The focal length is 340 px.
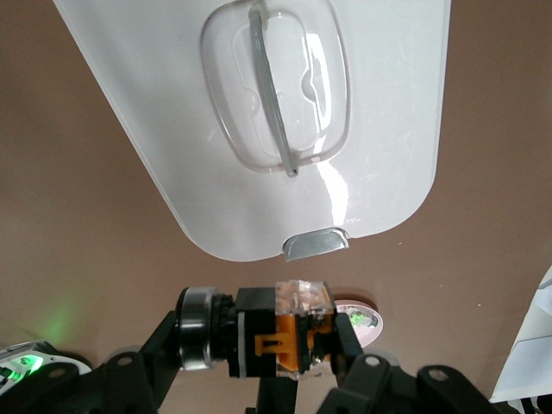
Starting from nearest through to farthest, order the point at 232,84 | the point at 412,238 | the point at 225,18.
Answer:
the point at 225,18 < the point at 232,84 < the point at 412,238

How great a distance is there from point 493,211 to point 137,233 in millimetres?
557

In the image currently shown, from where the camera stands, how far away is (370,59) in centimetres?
22.8

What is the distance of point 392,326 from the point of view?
2.352 feet

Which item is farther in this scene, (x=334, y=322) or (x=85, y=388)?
(x=334, y=322)

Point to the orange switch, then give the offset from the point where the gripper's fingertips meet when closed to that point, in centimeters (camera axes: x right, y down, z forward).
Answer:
(290, 341), offset (1.5, -1.1, -3.4)

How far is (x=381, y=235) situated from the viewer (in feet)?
1.789

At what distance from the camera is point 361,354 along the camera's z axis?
11.8 cm

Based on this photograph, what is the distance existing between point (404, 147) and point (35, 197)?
1.511 ft

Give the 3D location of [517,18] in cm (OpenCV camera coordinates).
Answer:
(25.7, -20.7, 35.8)

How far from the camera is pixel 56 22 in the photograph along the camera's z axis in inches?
12.74

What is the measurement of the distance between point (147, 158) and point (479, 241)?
55.7 cm

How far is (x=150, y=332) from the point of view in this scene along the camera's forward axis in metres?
0.656

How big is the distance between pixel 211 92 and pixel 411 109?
0.149 metres

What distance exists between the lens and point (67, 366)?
0.108 meters

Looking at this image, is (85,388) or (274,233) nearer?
(85,388)

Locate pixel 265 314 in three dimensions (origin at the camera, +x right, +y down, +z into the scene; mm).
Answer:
(-5, 41, 131)

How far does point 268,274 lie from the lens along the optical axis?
0.576 metres
